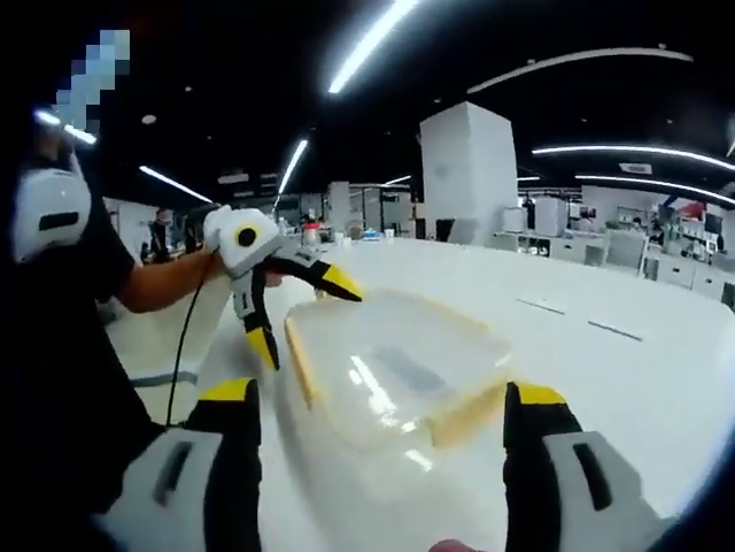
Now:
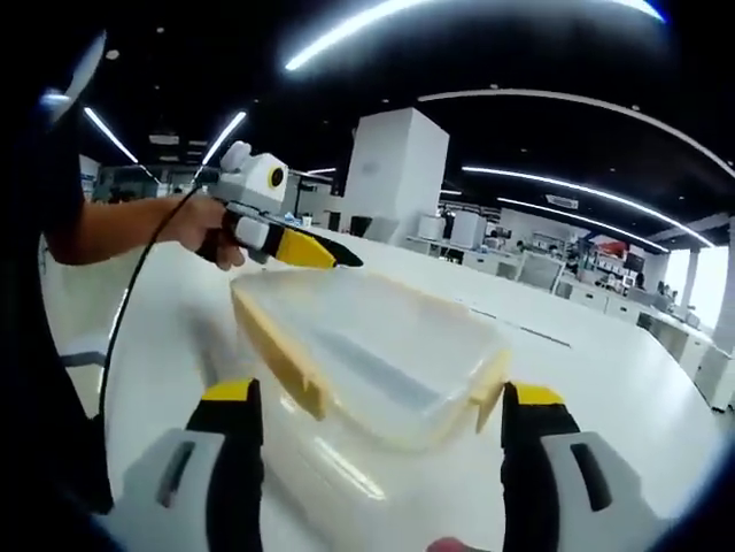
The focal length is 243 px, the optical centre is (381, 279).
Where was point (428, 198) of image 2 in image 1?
[505, 190]
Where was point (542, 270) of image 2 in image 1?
[627, 248]
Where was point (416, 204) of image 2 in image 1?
[494, 198]
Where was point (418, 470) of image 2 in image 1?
[416, 471]
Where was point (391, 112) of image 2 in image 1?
[447, 110]
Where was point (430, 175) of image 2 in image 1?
[501, 166]
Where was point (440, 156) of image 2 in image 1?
[507, 145]
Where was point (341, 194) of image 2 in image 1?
[421, 200]
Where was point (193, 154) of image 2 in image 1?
[267, 186]
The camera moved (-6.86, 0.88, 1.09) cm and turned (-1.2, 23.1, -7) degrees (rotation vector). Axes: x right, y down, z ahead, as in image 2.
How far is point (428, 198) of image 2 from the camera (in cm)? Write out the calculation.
Match in image 1: (505, 190)
Lens distortion: too large to triangulate
Estimated depth ≈ 337.2 cm
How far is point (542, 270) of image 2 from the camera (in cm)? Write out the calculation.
Match in image 1: (627, 248)
Lens distortion: too large to triangulate
Estimated depth ≈ 178.3 cm
